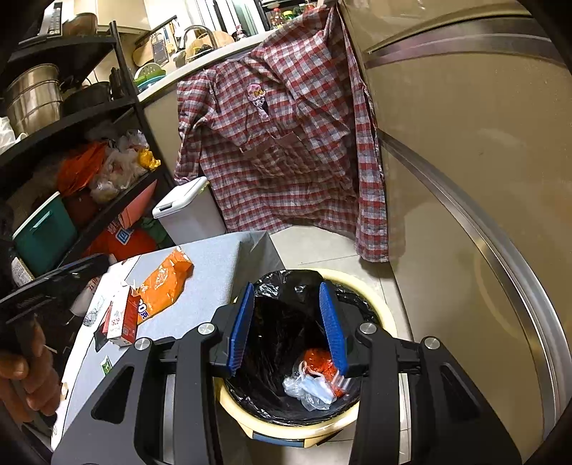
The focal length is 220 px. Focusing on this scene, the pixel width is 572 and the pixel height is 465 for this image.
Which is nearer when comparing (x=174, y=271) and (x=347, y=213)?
(x=174, y=271)

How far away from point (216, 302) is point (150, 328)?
0.15 meters

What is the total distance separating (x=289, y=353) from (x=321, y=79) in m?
0.63

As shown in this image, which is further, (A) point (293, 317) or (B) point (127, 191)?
(B) point (127, 191)

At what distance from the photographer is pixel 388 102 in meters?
0.30

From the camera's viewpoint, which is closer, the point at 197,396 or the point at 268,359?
the point at 197,396

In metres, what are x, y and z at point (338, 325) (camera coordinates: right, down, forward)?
(0.021, 0.036, 0.082)

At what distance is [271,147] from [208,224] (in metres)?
0.40

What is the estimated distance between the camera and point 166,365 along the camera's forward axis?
0.202 feet

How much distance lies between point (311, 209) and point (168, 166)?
685mm

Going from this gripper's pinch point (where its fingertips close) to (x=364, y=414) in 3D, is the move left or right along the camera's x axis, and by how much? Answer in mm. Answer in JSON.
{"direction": "right", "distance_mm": 20}

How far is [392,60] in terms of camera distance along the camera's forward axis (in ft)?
0.70

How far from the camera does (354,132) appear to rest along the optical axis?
1.632ft

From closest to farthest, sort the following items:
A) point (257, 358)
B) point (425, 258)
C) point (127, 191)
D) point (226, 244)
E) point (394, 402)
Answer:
point (394, 402) < point (425, 258) < point (257, 358) < point (226, 244) < point (127, 191)

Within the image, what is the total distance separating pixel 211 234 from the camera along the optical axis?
0.88 m

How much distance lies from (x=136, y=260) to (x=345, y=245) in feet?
2.38

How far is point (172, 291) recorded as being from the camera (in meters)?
0.37

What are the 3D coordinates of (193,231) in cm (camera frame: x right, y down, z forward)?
(-36.3, -1.1, 80.7)

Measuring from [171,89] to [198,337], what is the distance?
38.73 inches

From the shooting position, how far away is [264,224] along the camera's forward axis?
39.79 inches

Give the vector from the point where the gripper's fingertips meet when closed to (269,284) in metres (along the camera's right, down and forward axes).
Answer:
(-0.026, 0.041, 0.207)

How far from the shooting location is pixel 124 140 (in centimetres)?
75.6

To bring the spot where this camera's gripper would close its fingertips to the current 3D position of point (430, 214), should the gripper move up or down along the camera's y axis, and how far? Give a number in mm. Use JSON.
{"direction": "up", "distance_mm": 66}

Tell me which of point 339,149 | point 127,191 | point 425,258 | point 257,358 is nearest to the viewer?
point 425,258

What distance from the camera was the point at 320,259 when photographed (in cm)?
80.8

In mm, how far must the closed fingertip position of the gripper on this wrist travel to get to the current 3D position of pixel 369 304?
222

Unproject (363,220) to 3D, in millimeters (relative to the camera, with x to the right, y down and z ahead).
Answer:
(209, -38, 567)
